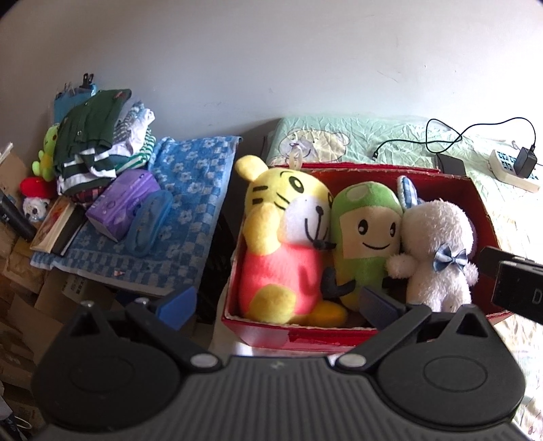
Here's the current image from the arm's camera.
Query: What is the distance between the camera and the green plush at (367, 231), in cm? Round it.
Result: 22
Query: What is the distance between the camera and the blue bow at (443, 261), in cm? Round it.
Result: 19
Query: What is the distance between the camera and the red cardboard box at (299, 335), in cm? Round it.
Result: 19
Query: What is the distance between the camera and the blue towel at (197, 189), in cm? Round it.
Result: 50
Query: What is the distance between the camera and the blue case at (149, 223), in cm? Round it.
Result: 42
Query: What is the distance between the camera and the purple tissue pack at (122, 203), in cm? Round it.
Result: 42
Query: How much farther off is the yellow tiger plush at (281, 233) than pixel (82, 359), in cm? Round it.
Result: 18
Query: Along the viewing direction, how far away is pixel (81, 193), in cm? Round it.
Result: 45
